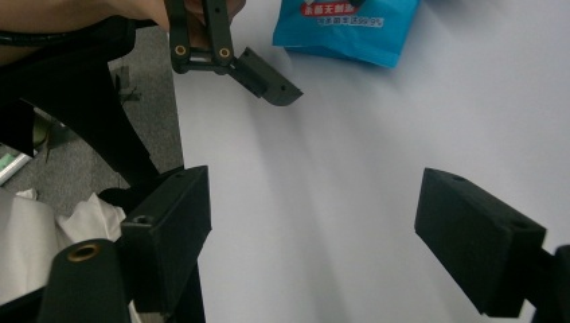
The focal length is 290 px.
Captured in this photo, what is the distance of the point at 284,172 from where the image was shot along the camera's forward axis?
0.759ft

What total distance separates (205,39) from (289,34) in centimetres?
9.9

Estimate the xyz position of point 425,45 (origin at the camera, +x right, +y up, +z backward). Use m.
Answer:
(0.130, 0.108, -0.268)

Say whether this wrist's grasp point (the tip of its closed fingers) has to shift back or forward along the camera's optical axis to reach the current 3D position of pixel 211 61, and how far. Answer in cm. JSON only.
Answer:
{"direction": "forward", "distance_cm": 5.4}

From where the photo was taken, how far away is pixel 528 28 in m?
0.258

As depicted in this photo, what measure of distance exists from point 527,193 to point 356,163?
0.114 m

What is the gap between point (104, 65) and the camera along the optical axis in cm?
33.0

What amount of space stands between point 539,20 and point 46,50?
46.8 cm

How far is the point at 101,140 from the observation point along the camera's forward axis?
40.0 cm

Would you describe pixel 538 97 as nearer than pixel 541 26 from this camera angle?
Yes

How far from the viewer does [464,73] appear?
24.7 centimetres

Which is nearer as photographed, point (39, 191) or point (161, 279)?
point (161, 279)

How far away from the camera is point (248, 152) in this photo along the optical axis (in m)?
0.245

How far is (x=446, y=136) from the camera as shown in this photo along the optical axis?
22.4cm

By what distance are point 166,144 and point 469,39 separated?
107.2cm

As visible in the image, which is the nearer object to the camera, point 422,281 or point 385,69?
point 422,281

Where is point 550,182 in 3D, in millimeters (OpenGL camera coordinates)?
(180, -14, -197)

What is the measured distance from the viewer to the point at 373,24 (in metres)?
0.231

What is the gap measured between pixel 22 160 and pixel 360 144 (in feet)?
4.748

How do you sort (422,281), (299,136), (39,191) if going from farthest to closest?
(39,191), (299,136), (422,281)

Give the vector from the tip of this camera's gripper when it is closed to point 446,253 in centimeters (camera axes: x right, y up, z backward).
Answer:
(3.8, -2.0, 2.9)

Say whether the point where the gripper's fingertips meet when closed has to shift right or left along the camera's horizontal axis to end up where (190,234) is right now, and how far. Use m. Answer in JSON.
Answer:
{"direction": "left", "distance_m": 0.036}

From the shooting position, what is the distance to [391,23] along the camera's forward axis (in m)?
0.223

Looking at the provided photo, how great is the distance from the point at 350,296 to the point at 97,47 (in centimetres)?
32.7

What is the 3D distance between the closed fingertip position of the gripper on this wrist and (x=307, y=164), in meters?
0.120

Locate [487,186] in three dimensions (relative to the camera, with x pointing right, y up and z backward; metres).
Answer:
(0.141, -0.017, -0.202)

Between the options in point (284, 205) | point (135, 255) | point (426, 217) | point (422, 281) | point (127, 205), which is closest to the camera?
point (135, 255)
